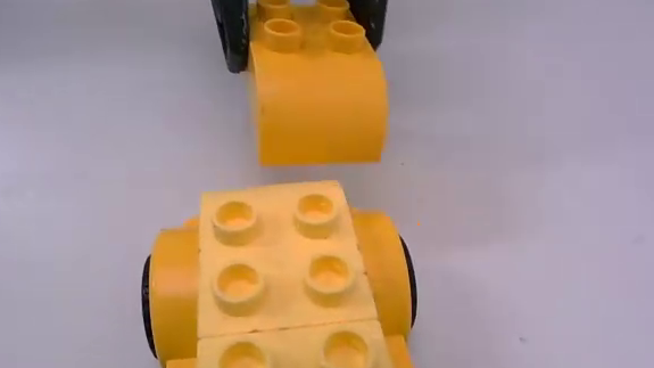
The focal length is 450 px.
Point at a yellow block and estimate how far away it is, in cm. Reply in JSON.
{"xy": [319, 101], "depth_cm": 10.7}
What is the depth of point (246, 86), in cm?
20.4
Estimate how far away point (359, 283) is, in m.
0.084
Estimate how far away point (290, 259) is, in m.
0.087
